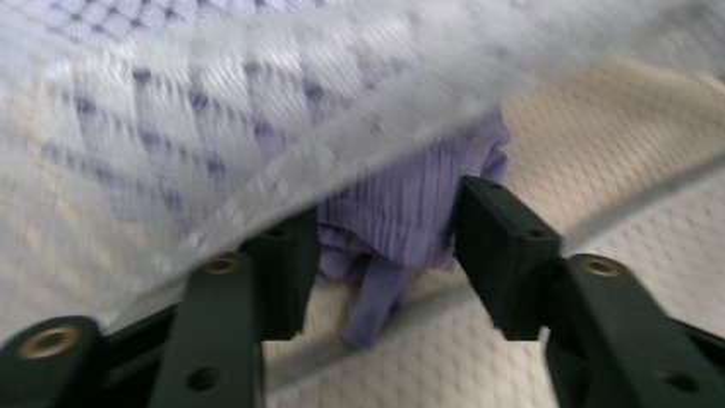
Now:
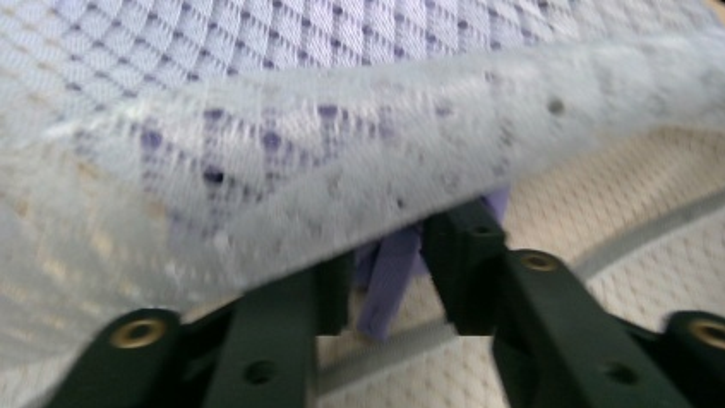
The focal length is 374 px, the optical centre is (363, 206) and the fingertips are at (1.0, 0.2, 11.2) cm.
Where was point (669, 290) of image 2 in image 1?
[653, 260]
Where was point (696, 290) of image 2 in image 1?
[679, 258]
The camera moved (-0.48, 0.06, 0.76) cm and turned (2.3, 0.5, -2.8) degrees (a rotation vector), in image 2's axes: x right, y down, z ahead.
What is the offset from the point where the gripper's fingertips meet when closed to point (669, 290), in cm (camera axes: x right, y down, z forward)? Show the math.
Match in image 1: (653, 260)
Lens distortion: small
With the camera's turn undone = (653, 260) rotated by (-2.3, -0.5, 2.8) degrees = (647, 289)
Parallax in x = 647 - 669 = -22 px
Pixels from centre = 647 - 363 = 284 px
Depth = (focal length · move right - pixels from centre · move ahead) / parallax = (374 · (-0.48) - 284 · 0.76) / (-22) = (-179.52 - 215.84) / (-22) = -395.36 / (-22) = 18.0 cm
Right of the camera ≈ 14.9 cm
Down from the camera ≈ 4.1 cm
Offset = (right, down, depth) - fingertips = (14.9, 4.1, 18.0) - (1.0, 0.2, 11.2) = (13.9, 3.9, 6.8) cm
Between the fingers? no
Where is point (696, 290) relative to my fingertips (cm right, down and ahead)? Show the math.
Match in image 1: (679, 258)
Lens distortion: small
With the camera's turn undone = (679, 258) rotated by (-2.3, -0.5, 2.8) degrees = (672, 288)
Parallax in x = 672 - 696 = -24 px
Pixels from centre = 672 - 363 = 309 px
Depth = (focal length · move right - pixels from centre · move ahead) / parallax = (374 · (-0.48) - 309 · 0.76) / (-24) = (-179.52 - 234.84) / (-24) = -414.36 / (-24) = 17.3 cm
Right of the camera ≈ 15.6 cm
Down from the camera ≈ 4.0 cm
Offset = (right, down, depth) - fingertips = (15.6, 4.0, 17.3) - (1.0, 0.2, 11.2) = (14.6, 3.8, 6.1) cm
Between the fingers? no
